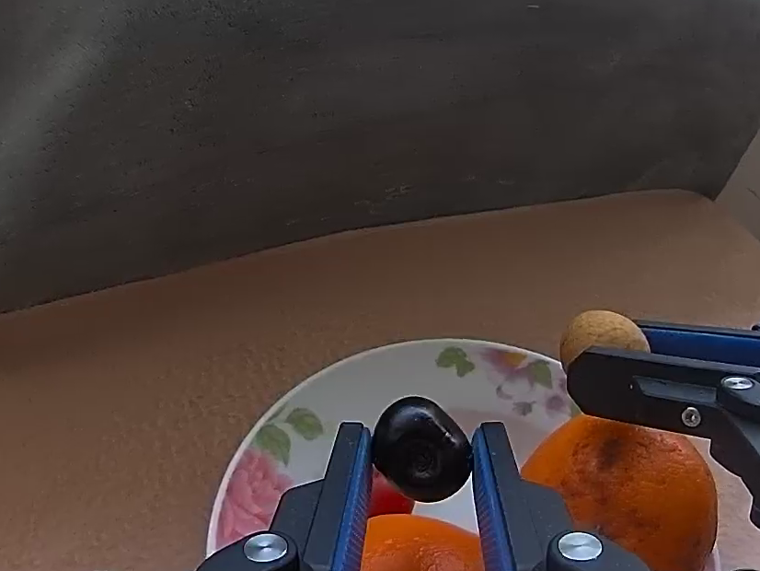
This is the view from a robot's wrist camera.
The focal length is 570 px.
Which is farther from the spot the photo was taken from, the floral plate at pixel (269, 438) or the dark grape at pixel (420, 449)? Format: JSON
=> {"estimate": "floral plate"}
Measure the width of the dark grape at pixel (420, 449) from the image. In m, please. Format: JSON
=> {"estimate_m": 0.024}
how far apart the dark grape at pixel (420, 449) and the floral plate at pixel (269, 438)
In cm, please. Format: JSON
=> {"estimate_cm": 9.0}
